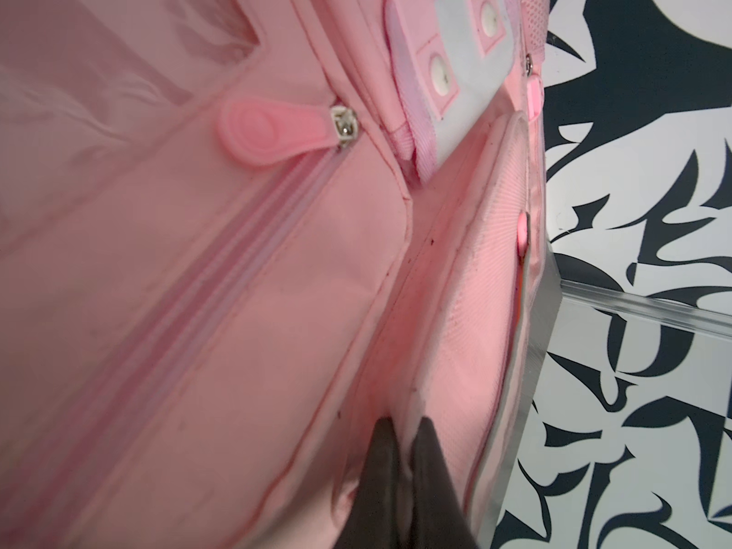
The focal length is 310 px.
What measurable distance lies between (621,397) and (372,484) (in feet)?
2.459

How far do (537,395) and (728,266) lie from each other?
0.406 m

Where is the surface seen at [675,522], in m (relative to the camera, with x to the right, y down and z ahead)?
(0.525, 0.394, 0.477)

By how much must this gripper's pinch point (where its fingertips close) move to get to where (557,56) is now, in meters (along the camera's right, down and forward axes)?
(0.180, -0.251, 0.184)

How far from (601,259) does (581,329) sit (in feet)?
0.613

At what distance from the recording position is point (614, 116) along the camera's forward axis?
30.4cm

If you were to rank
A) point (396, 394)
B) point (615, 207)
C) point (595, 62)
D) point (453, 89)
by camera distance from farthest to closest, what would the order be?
point (615, 207) → point (595, 62) → point (453, 89) → point (396, 394)

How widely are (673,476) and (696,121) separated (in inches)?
22.43

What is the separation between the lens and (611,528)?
523 mm

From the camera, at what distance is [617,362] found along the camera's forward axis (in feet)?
1.963

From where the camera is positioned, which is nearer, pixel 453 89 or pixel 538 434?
pixel 453 89

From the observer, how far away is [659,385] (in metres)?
0.547

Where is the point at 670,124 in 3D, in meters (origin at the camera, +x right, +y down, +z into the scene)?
(0.319, -0.147, 0.283)

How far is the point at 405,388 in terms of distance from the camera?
8.6cm

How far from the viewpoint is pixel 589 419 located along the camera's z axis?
597 millimetres

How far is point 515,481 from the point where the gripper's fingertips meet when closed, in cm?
72.3

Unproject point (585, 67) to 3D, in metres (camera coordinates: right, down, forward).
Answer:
(0.219, -0.193, 0.276)

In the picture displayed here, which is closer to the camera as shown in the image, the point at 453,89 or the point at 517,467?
the point at 453,89

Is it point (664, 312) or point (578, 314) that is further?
point (578, 314)

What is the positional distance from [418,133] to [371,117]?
0.019m

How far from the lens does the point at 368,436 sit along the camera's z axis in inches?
3.60

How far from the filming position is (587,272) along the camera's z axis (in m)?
0.614

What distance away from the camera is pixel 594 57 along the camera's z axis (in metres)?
0.266

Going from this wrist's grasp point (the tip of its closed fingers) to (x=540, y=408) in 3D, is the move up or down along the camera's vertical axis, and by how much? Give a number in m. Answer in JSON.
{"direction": "down", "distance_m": 0.232}

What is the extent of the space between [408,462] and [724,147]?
17.55 inches

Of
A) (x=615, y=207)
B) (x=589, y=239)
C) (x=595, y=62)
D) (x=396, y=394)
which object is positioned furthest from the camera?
(x=589, y=239)
